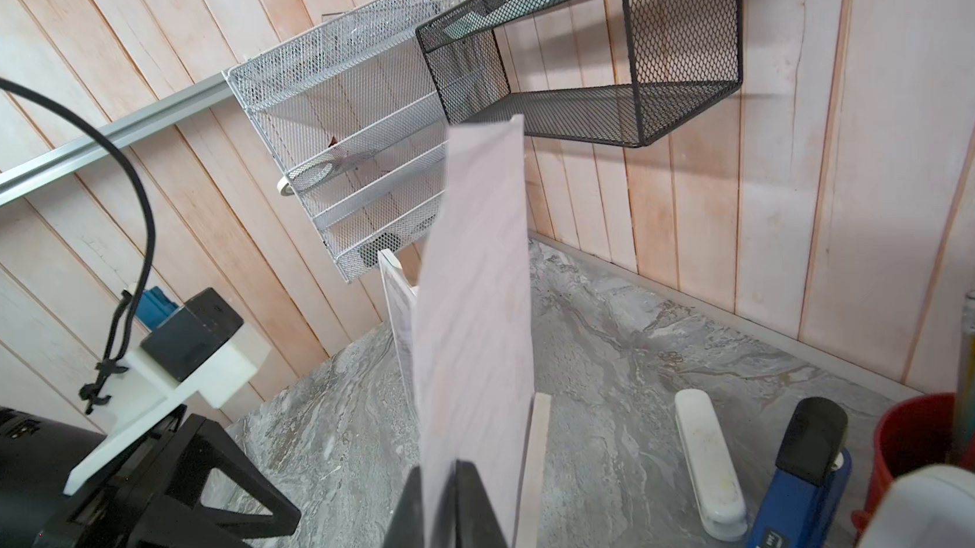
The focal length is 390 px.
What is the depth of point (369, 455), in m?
0.501
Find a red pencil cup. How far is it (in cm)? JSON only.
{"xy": [906, 445], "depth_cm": 23.1}
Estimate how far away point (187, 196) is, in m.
0.578
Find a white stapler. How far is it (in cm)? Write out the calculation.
Location: (707, 465)
Opposite edges: (689, 471), (731, 459)
Span in pixels = sqrt((731 - 689)^2 + (471 - 459)^2) = 44 px
True span ≈ 3.3 cm
Distance from the camera = focal length * true span / span in pixels = 390 * 3.3 / 44 = 29.2 cm
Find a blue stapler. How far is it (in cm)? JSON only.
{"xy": [786, 515], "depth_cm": 26.2}
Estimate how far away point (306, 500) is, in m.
0.486
